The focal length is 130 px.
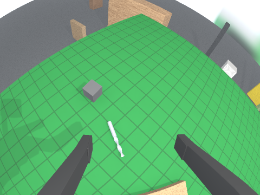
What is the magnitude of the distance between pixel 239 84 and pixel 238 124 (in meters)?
2.336

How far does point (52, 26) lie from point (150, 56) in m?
2.273

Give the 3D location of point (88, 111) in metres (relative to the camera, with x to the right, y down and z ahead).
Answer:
(-0.098, 0.034, 0.304)

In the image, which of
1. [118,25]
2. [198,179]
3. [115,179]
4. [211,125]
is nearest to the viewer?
[115,179]

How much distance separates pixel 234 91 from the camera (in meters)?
0.442

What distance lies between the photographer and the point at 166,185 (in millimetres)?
251

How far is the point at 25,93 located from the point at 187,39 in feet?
8.476

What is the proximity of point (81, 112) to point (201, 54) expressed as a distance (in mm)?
520

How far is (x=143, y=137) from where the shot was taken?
298 mm

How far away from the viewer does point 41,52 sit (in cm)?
151.5

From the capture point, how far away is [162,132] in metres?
0.311

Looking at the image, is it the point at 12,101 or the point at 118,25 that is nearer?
the point at 12,101

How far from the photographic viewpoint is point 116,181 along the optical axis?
0.241 meters

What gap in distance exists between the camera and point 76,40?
1708 mm

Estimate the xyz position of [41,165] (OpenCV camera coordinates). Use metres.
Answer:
(-0.191, 0.154, 0.221)

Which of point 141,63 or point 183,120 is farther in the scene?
point 141,63

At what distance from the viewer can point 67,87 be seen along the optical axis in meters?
0.324
